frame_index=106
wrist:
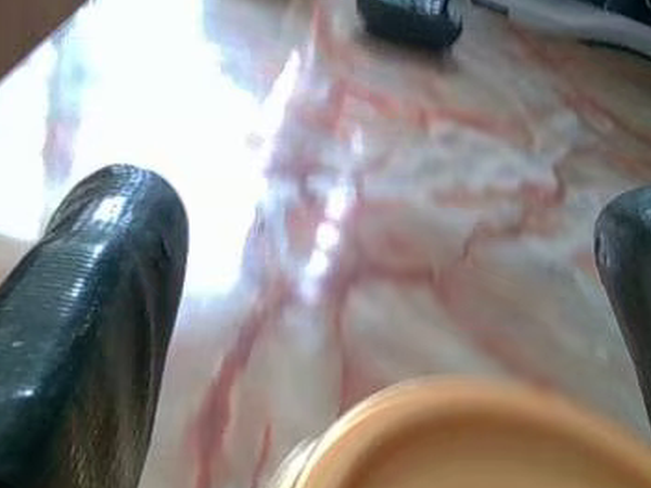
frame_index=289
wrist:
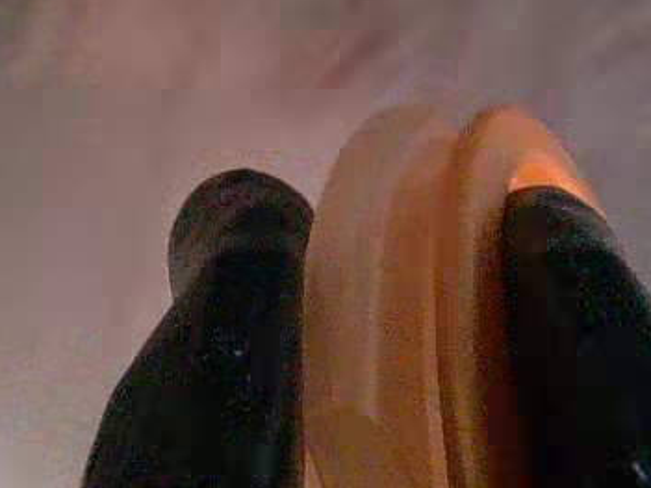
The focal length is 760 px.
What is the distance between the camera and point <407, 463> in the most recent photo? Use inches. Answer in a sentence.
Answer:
The z-distance from the camera to point <407, 463> in the most recent photo is 2.6 inches.
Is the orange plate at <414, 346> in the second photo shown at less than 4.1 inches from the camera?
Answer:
yes
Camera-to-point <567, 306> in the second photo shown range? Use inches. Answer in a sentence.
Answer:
In camera coordinates, point <567, 306> in the second photo shown has a depth of 2.6 inches.
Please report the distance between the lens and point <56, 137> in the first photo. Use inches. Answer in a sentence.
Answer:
Measured from the camera, point <56, 137> in the first photo is 12.6 inches away.
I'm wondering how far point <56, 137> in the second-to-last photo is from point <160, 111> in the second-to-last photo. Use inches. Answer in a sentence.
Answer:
The vector from point <160, 111> in the second-to-last photo to point <56, 137> in the second-to-last photo has a length of 2.4 inches.
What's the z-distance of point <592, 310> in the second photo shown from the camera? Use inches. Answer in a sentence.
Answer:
From where the picture was taken, point <592, 310> in the second photo shown is about 2.6 inches away.
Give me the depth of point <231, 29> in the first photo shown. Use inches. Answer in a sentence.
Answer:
The camera sees point <231, 29> in the first photo shown at a depth of 19.0 inches.
